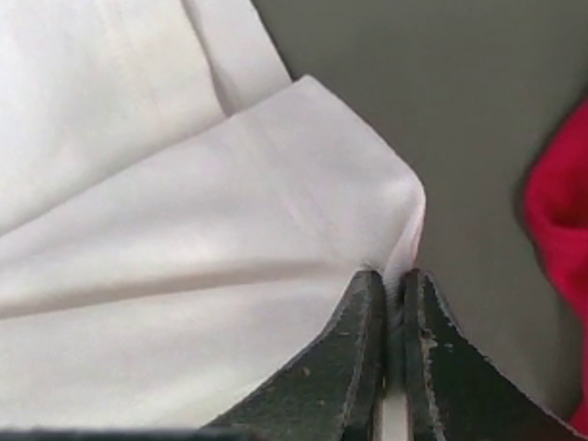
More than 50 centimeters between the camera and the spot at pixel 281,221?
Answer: No.
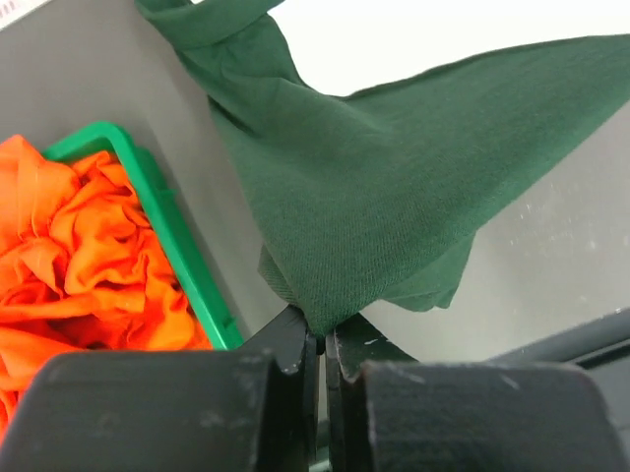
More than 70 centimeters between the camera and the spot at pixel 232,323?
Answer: No.
